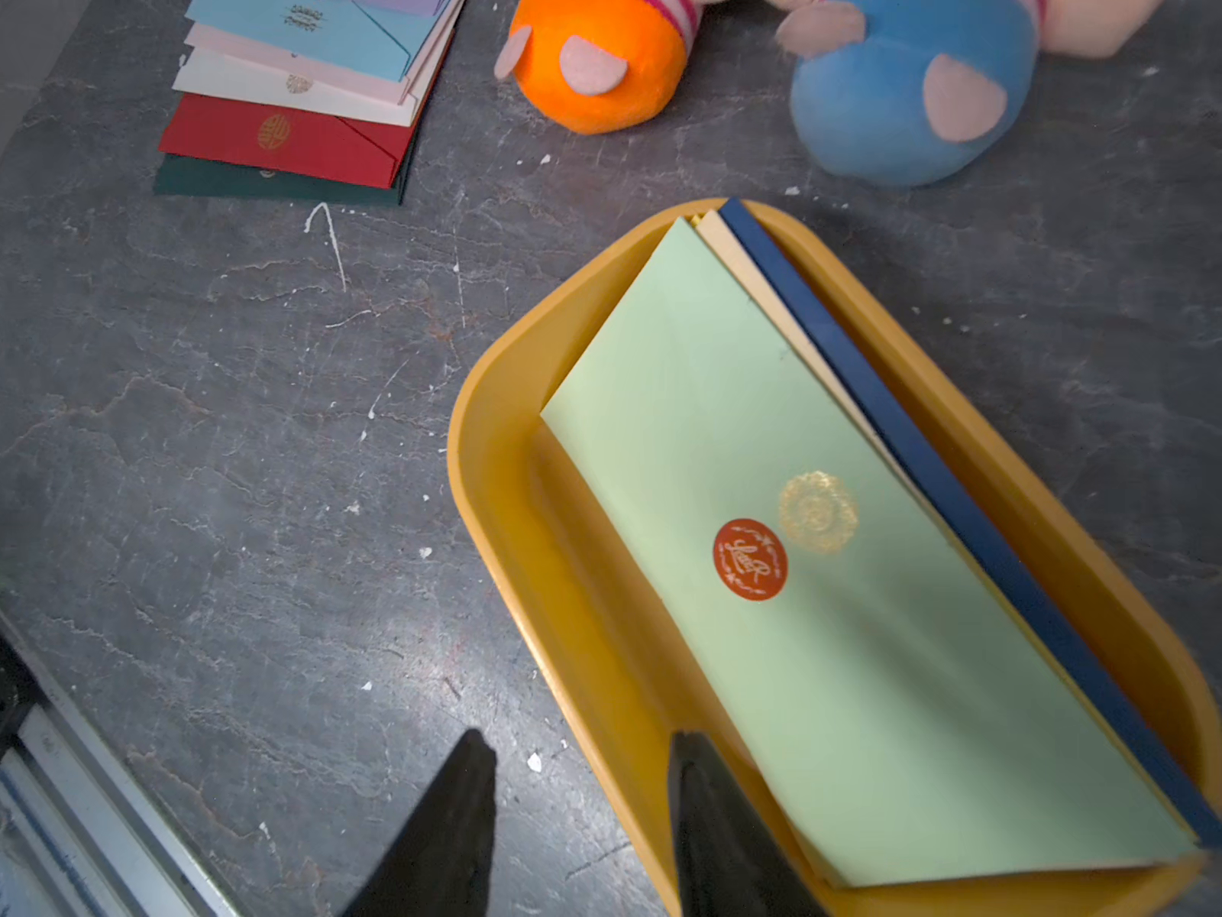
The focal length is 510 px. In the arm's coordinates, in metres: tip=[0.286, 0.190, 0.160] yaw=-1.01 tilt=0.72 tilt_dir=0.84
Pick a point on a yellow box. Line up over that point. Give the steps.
Yellow box: at (494, 509)
Where the gripper would land: (667, 653)
Gap right in the picture: about -0.065 m
Gap up in the picture: about 0.056 m
Picture right, in the arm's axes = (cos(yaw), sin(yaw)) = (cos(-1.01), sin(-1.01)) = (0.532, -0.847)
Picture up, in the arm's axes = (-sin(yaw), cos(yaw)) = (0.847, 0.532)
Move = gap right * picture right + gap up * picture up = -0.065 * (0.532, -0.847) + 0.056 * (0.847, 0.532) = (0.013, 0.085) m
New position = tip + move = (0.286, 0.190) + (0.013, 0.085) = (0.299, 0.275) m
Length of the move = sqrt(0.013^2 + 0.085^2) = 0.086 m
Lined up to begin with (within 0.02 m)? 0.086 >= 0.02, so no
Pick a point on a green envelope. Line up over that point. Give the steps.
Green envelope: at (796, 636)
Where the gripper would land: (667, 653)
Gap right in the picture: about 0.051 m
Gap up in the picture: about 0.012 m
Picture right, in the arm's axes = (cos(yaw), sin(yaw)) = (cos(-1.01), sin(-1.01)) = (0.532, -0.847)
Picture up, in the arm's axes = (-sin(yaw), cos(yaw)) = (0.847, 0.532)
Move = gap right * picture right + gap up * picture up = 0.051 * (0.532, -0.847) + 0.012 * (0.847, 0.532) = (0.037, -0.037) m
New position = tip + move = (0.286, 0.190) + (0.037, -0.037) = (0.323, 0.153) m
Length of the move = sqrt(0.037^2 + (-0.037)^2) = 0.052 m
Lined up to begin with (within 0.02 m)? 0.052 >= 0.02, so no
